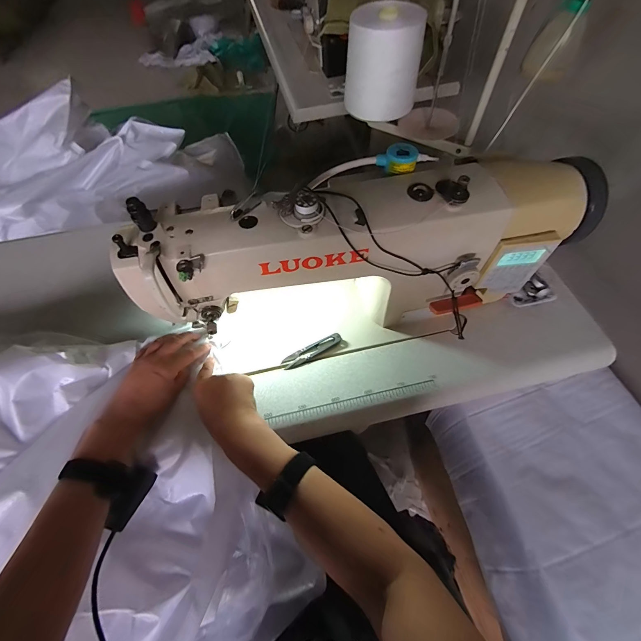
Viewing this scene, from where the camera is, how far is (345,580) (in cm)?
29.9

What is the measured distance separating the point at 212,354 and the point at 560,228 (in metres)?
0.53

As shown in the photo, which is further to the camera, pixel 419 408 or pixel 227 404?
pixel 419 408

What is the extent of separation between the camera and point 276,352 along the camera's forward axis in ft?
1.70

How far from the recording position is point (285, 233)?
34.3 centimetres

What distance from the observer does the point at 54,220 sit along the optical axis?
1.14 m

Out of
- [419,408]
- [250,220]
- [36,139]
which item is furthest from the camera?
[36,139]

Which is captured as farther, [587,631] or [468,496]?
[468,496]

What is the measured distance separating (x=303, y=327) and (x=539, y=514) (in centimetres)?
53.8

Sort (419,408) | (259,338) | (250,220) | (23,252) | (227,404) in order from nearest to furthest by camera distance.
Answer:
(250,220) < (227,404) < (419,408) < (259,338) < (23,252)

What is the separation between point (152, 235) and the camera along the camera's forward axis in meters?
0.34

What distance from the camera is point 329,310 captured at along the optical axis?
0.54 m

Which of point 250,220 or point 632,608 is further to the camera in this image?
point 632,608

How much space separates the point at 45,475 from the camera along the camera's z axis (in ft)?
1.21

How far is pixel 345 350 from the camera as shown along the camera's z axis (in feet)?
1.65

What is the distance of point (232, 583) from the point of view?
42.2 cm

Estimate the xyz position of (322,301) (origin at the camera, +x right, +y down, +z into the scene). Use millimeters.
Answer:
(4, -33, 544)

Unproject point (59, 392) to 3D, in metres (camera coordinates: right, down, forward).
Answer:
(-0.342, 0.095, 0.405)

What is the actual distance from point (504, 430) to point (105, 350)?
0.73 meters

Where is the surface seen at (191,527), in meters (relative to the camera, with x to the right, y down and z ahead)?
(-0.174, 0.281, 0.418)

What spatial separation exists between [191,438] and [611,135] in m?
1.03

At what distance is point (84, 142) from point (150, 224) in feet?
4.18

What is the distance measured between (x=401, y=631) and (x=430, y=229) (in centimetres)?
37.9
